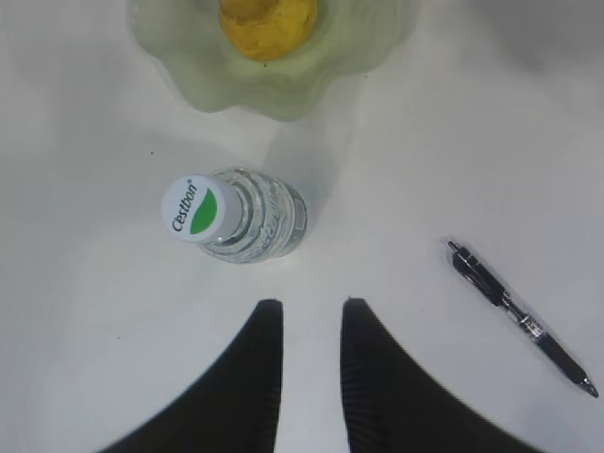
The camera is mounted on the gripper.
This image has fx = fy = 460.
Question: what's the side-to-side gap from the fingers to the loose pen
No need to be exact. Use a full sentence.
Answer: The TCP must translate sideways to align with the loose pen, by 0.16 m to the right.

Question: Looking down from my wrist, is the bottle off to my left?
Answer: Yes.

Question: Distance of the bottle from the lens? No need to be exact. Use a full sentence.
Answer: Relative to the camera, the bottle sits at a depth of 0.23 m.

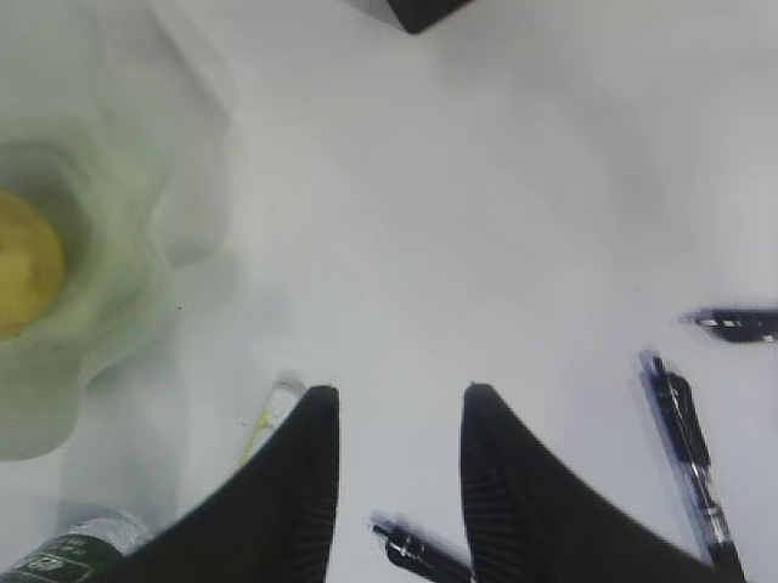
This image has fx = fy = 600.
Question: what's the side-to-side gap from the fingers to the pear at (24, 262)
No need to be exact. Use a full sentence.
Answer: The TCP must translate sideways to align with the pear at (24, 262), by 0.16 m to the left.

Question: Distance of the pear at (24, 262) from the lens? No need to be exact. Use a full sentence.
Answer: Relative to the camera, the pear at (24, 262) sits at a depth of 0.27 m.

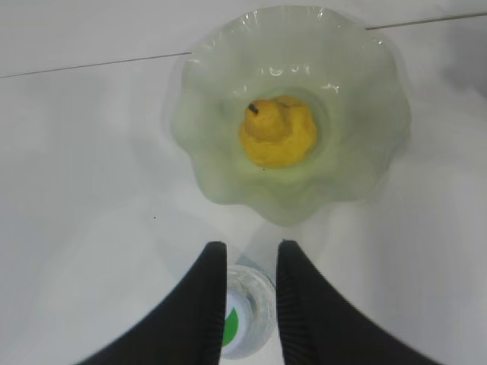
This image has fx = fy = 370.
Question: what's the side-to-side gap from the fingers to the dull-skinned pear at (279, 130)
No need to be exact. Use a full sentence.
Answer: The TCP must translate sideways to align with the dull-skinned pear at (279, 130), by 0.03 m to the right.

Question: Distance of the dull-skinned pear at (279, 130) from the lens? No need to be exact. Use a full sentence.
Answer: Relative to the camera, the dull-skinned pear at (279, 130) sits at a depth of 0.32 m.

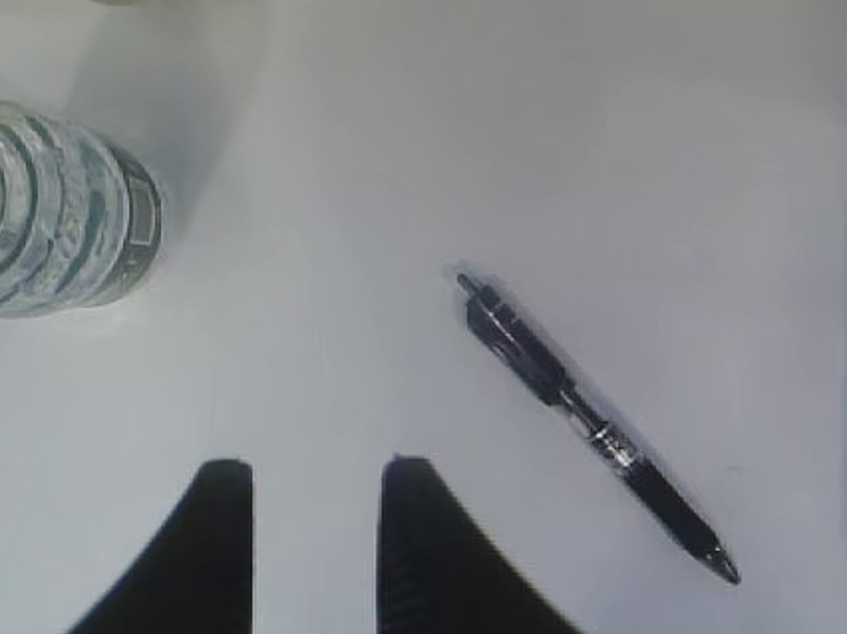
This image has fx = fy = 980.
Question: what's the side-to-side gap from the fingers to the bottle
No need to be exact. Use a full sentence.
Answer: The TCP must translate sideways to align with the bottle, by 0.06 m to the left.

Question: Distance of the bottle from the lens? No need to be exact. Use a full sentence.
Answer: Relative to the camera, the bottle sits at a depth of 0.23 m.

